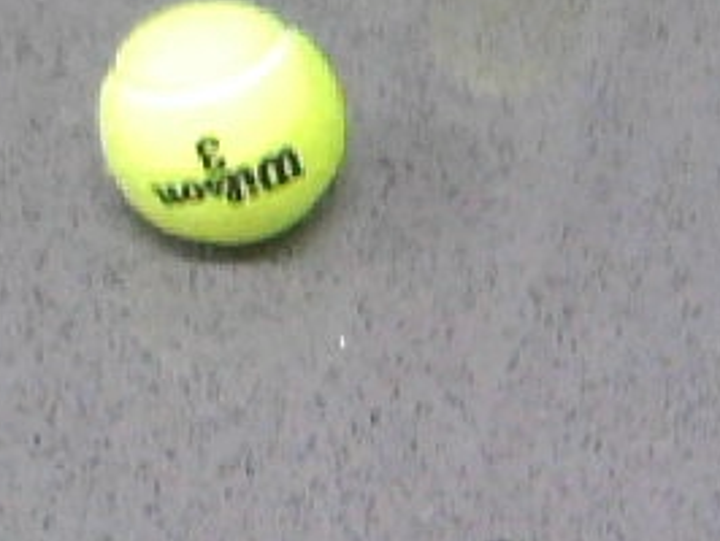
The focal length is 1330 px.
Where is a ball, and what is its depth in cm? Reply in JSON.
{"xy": [220, 98], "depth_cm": 34.0}
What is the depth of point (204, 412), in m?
0.35
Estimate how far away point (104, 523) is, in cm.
32.5
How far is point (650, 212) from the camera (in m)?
0.42
